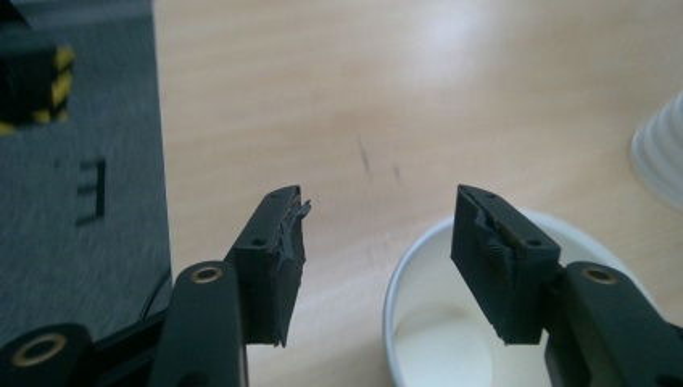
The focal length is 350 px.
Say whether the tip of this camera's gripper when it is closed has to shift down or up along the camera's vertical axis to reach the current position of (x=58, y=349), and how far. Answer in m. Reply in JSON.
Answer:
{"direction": "down", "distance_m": 0.021}

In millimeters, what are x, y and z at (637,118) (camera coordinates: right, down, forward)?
(256, -65, 301)

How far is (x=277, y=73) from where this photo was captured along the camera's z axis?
0.321 m

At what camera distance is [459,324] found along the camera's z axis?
0.701 feet

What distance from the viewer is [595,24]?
36.3 cm

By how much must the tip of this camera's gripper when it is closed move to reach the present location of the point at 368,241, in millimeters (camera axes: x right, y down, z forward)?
(8, 31, 131)

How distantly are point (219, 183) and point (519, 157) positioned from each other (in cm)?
23.6

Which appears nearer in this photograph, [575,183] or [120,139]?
[575,183]

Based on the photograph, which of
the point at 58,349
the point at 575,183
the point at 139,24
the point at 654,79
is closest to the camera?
the point at 58,349

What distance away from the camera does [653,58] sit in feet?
1.109

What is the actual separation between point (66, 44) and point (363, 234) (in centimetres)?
156.0

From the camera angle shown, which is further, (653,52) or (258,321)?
(653,52)

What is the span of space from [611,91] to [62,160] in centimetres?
130.4

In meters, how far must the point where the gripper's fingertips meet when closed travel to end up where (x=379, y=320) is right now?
0.131

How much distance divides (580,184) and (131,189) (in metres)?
1.068

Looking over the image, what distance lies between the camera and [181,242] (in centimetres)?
23.9

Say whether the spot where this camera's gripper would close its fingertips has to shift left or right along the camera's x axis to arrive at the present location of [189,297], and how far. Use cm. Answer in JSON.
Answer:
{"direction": "left", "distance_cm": 3.7}

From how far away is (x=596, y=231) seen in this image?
0.249 m

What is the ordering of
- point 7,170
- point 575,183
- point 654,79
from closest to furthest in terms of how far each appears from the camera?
point 575,183 < point 654,79 < point 7,170

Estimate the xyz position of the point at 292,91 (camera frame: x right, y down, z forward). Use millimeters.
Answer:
(-44, -91, 310)

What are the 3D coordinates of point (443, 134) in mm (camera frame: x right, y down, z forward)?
(84, -49, 289)

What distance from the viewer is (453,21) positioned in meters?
0.363

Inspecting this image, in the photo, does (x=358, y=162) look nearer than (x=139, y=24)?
Yes

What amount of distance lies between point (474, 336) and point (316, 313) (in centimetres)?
9.7

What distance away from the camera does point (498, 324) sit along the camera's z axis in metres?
0.077

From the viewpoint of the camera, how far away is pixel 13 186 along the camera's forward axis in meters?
1.000

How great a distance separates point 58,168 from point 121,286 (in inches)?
17.69
